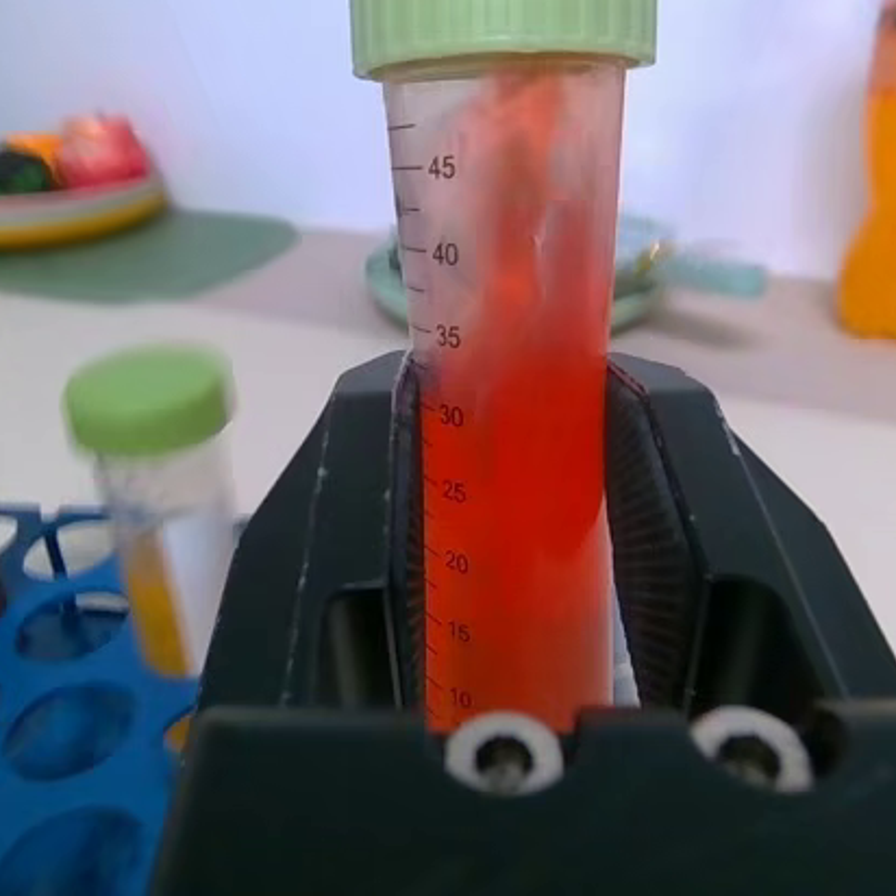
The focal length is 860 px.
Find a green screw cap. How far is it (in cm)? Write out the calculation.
Location: (153, 401)
Edge pixels: (64, 401), (229, 401)
Apparent size = 229 - 64 = 165 px
Physical size ≈ 3.2 cm
Depth = focal length * physical size / apparent size = 860 * 3.2 / 165 = 16.7 cm
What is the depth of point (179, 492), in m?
0.173
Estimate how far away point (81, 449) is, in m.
0.169
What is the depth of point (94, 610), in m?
0.223
